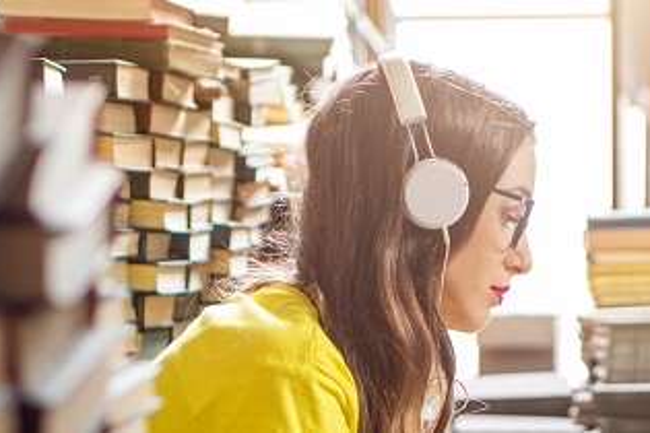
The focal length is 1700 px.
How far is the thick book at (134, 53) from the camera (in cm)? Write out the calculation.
Endpoints: (47, 42), (220, 63)
Actual size ≈ 21.6 cm
Size in the image = √((220 − 47)² + (63 − 42)²) = 174 px
Distance = focal length × actual size / size in the image = 1700 × 21.6 / 174 = 211.0 cm
